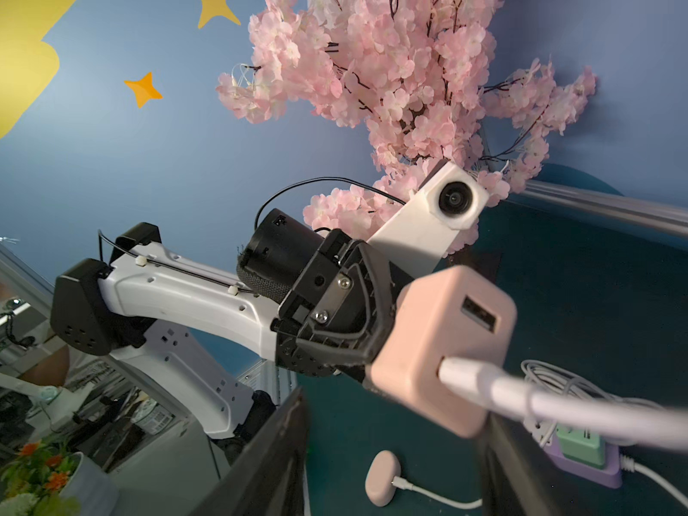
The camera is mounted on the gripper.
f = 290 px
Input: What do the fingertips have to move, sideways, up/down and forward/back, to reach the purple power strip? I need it in inches. Format: JSON Use signs: + is left and up and forward.
Output: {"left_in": -9.4, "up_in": -10.5, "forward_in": 4.5}
